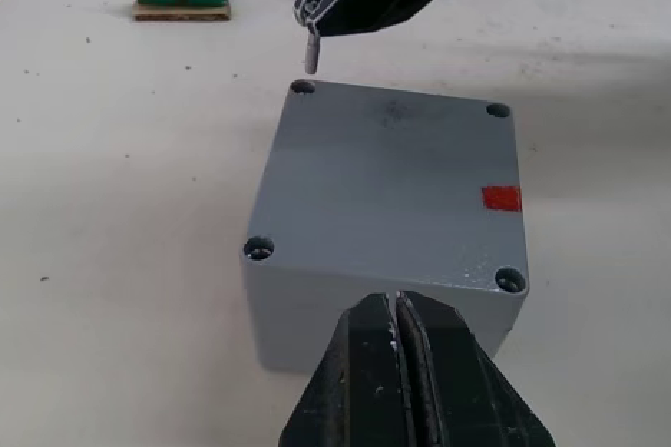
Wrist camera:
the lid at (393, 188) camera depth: 15 centimeters.
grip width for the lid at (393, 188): 7 centimeters.
